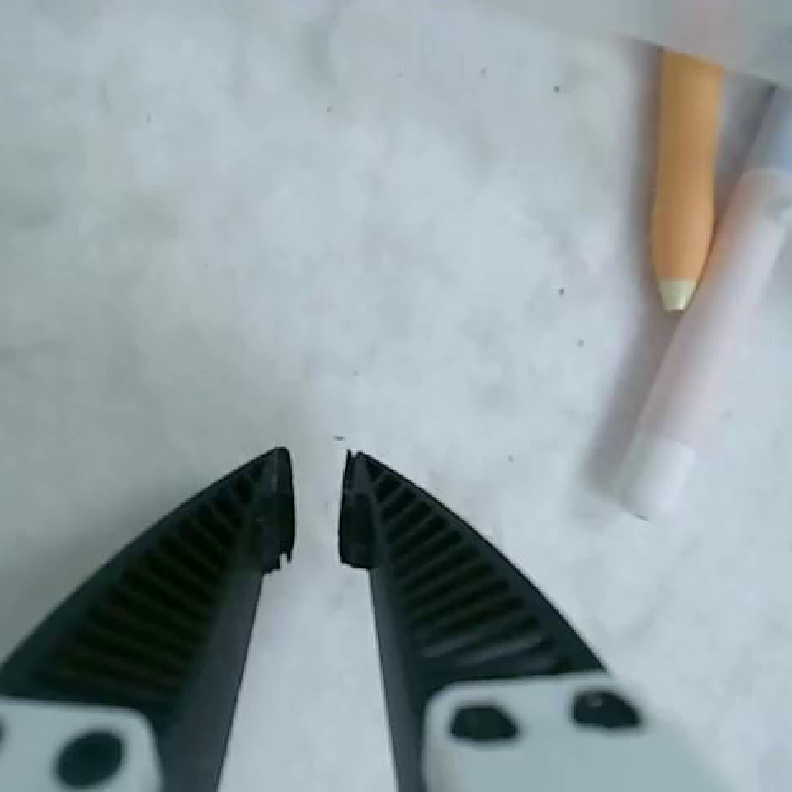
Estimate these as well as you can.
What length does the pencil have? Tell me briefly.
It comes to about 6.2 cm.
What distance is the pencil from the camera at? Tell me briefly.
18.3 cm from the camera.
